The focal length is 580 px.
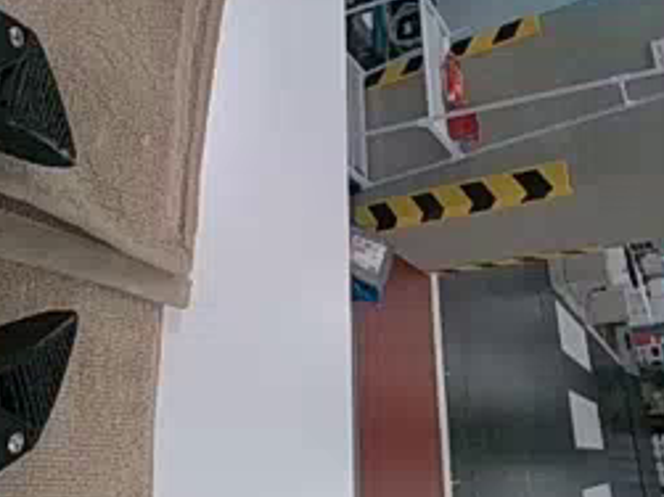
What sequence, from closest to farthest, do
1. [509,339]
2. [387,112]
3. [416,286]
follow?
[387,112], [416,286], [509,339]

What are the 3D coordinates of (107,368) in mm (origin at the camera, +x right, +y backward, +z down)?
(-97, -239, 52)

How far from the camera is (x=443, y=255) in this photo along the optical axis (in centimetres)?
270.6

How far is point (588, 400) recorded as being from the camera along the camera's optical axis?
7.37m

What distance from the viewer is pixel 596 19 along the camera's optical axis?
2087 millimetres

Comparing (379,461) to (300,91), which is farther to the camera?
(379,461)

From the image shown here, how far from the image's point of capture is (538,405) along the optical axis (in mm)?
4889

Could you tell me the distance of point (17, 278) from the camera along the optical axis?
0.708 ft

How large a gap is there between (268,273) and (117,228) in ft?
0.46

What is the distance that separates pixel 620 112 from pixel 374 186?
883mm

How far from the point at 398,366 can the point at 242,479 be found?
227.8 cm

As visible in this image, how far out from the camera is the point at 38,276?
0.734 ft

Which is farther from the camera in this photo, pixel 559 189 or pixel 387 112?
pixel 387 112

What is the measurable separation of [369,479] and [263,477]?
195.0cm

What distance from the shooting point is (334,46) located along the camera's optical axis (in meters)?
0.51

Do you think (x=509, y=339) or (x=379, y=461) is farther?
(x=509, y=339)

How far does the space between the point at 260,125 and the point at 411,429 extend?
2.36m

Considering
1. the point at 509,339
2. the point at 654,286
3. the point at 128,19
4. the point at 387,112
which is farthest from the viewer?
the point at 654,286

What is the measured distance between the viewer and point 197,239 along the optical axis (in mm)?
317

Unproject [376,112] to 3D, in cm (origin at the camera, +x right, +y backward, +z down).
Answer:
(18.2, -244.1, -57.6)

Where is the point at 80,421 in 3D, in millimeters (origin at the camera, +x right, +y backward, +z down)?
(-102, -224, 70)

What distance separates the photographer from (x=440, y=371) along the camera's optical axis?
3.00 m

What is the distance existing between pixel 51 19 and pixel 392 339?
2.37 m
